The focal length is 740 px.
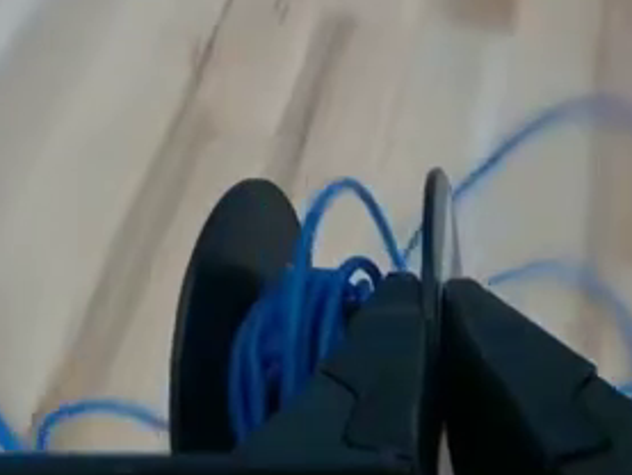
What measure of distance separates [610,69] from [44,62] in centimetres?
24.4

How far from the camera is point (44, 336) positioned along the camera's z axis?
255mm

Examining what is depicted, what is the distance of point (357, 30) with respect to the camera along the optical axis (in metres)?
0.324

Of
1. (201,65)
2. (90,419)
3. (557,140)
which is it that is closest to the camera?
(90,419)

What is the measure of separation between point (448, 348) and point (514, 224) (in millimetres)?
193

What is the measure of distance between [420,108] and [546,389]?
0.792 feet

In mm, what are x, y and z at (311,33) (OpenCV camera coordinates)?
(-2, -91, 324)

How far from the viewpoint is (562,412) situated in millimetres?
65

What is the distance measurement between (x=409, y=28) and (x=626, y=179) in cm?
11.5

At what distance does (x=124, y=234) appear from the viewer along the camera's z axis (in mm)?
275

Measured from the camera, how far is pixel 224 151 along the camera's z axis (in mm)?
293

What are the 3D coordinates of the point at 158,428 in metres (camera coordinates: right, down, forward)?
(-0.049, 0.059, 0.237)

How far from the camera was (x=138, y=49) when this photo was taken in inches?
12.68

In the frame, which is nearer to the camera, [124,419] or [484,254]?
[124,419]

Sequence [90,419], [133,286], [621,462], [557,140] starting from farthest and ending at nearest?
[557,140], [133,286], [90,419], [621,462]

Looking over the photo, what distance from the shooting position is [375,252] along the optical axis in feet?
0.876

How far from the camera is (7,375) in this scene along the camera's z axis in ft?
0.814

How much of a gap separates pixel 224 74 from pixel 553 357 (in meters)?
0.259

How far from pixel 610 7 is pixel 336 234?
0.174 meters

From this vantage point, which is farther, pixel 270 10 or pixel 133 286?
pixel 270 10

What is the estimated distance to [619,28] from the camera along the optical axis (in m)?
0.320

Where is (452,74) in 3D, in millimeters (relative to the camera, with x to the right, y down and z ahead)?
(59, -70, 309)

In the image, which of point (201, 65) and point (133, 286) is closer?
point (133, 286)
